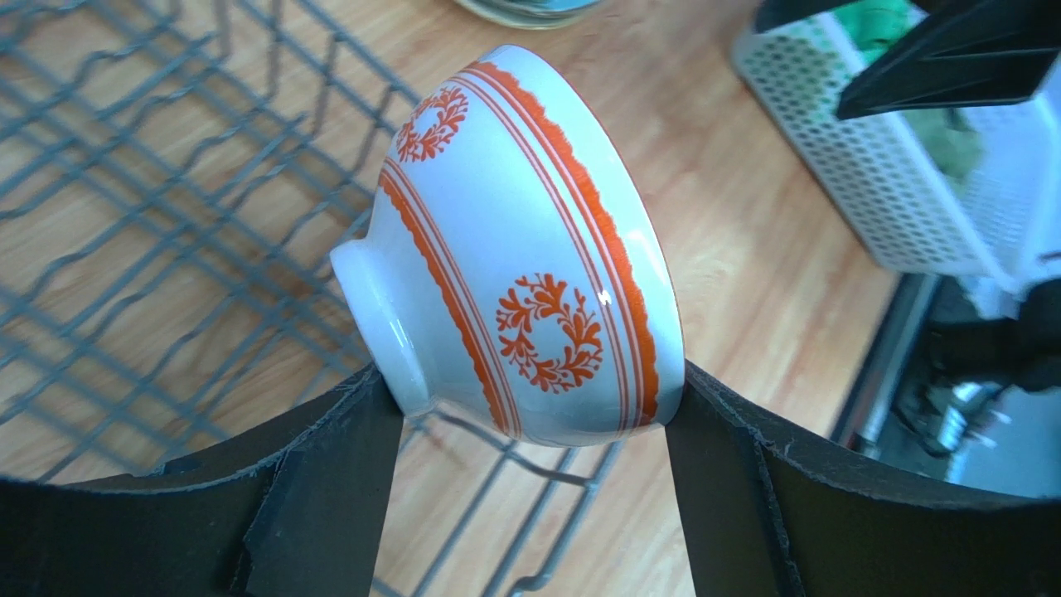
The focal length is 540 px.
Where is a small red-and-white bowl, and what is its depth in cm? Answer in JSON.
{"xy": [523, 249], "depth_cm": 10.4}
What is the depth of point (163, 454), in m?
0.25
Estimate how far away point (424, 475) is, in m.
0.30
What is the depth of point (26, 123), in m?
0.24
